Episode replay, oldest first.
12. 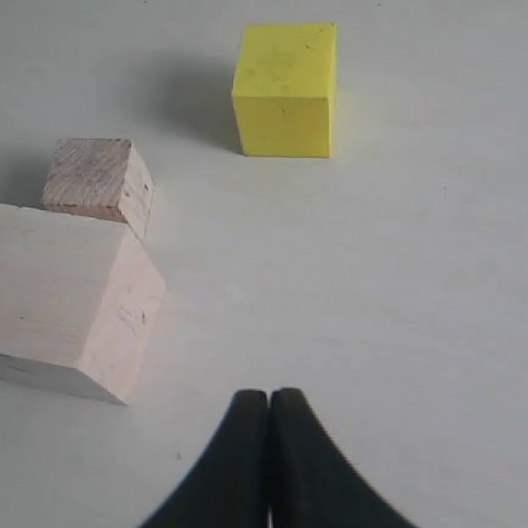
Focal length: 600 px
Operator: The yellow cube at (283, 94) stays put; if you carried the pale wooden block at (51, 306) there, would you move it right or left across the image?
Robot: right
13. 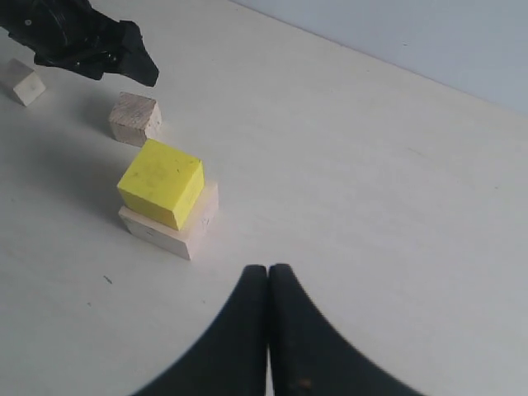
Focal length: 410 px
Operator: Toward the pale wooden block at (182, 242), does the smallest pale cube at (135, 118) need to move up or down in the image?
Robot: down
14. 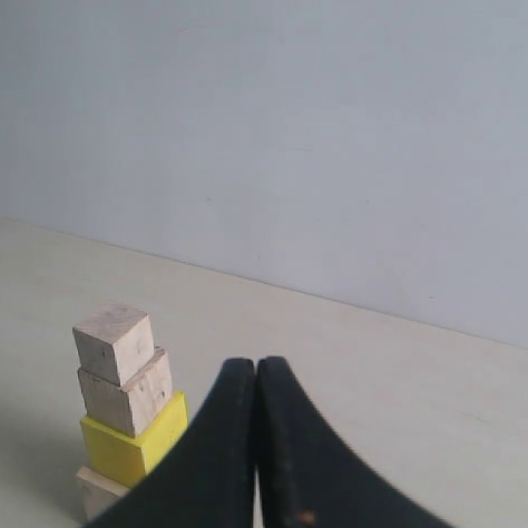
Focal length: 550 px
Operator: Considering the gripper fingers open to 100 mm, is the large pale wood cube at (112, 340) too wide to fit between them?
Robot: no
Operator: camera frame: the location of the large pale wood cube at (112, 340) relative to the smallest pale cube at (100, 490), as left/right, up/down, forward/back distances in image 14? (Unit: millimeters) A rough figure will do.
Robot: right by 28 mm, up by 136 mm, back by 77 mm
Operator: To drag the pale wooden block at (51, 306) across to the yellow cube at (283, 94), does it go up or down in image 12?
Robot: up
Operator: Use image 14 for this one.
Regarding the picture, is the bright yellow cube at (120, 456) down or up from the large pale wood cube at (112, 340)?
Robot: down
